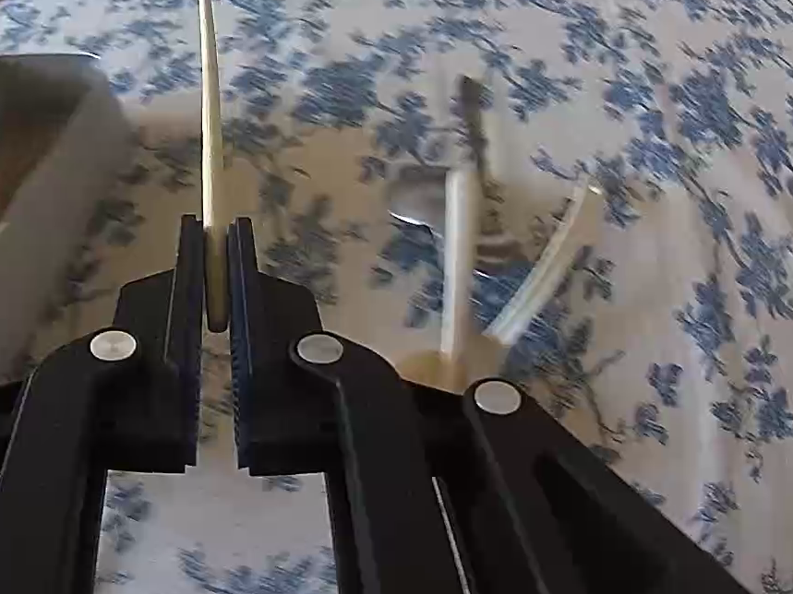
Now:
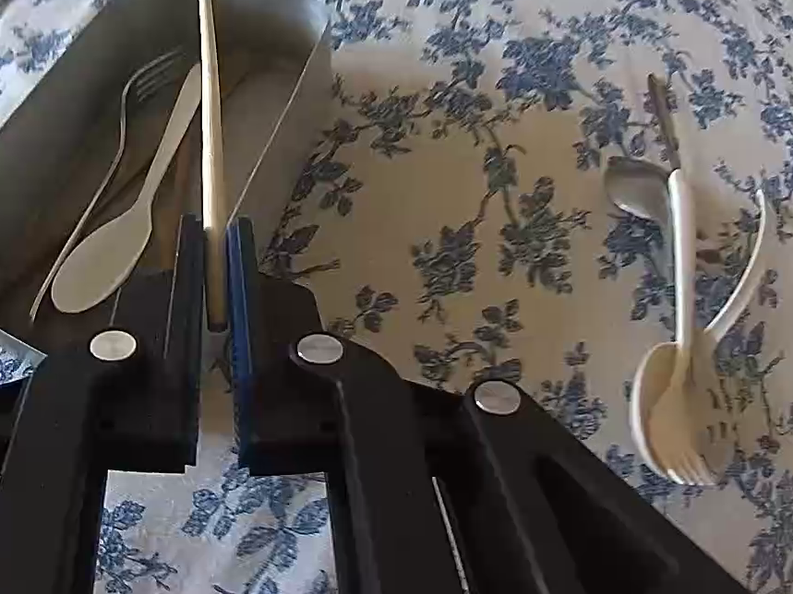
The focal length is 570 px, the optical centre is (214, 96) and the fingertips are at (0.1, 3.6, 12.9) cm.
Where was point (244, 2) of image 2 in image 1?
[54, 73]
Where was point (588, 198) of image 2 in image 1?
[367, 210]
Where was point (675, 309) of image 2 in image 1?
[446, 313]
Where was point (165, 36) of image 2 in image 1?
[0, 114]
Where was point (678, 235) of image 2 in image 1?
[452, 236]
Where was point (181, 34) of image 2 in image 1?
[10, 110]
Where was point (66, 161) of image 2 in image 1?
out of view
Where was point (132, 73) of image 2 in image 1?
out of view
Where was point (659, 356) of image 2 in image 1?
[418, 363]
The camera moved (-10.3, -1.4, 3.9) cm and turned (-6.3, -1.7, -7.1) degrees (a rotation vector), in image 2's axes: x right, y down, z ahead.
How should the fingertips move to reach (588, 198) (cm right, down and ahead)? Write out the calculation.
In image 1: (367, 210)
Lens distortion: too large to triangulate
Estimated depth ≈ 22.6 cm
Right of the camera ≈ 17.9 cm
Down from the camera ≈ 4.9 cm
Offset = (right, down, depth) − fingertips = (17.9, 4.9, 22.6) − (0.1, 3.6, 12.9) = (17.8, 1.3, 9.7) cm
Between the fingers? no
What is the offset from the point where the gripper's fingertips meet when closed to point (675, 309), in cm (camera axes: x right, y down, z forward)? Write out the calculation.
In image 1: (446, 313)
Lens distortion: too large to triangulate
Estimated depth ≈ 17.5 cm
Right of the camera ≈ 20.2 cm
Down from the camera ≈ 9.4 cm
Offset = (right, down, depth) − fingertips = (20.2, 9.4, 17.5) − (0.1, 3.6, 12.9) = (20.1, 5.8, 4.6) cm
Between the fingers? no
